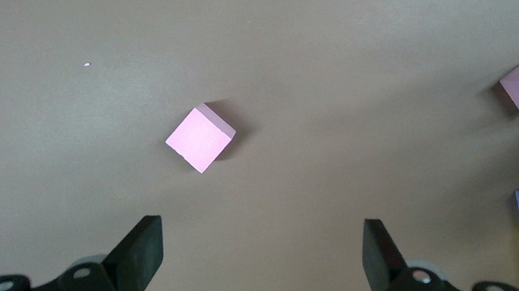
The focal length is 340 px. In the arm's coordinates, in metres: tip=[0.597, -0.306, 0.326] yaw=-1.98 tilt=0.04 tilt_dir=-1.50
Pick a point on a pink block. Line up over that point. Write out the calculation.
Pink block: pixel (200, 138)
Spot straight below the gripper: (270, 134)
Offset right in the picture ≈ -0.088 m
Offset up in the picture ≈ 0.005 m
Picture right, in the arm's axes = (cos(yaw), sin(yaw)) = (cos(-1.98), sin(-1.98)) = (-0.398, -0.917)
Picture up, in the arm's axes = (-sin(yaw), cos(yaw)) = (0.917, -0.398)
Move = offset right × picture right + offset up × picture up = -0.088 × (-0.398, -0.917) + 0.005 × (0.917, -0.398) = (0.040, 0.079) m
Target = tip + move = (0.597, -0.306) + (0.040, 0.079) = (0.637, -0.227) m
Distance to move = √(0.040² + 0.079²) = 0.089 m
Lined up to begin with (within 0.02 m)? 0.089 ≥ 0.02, so no
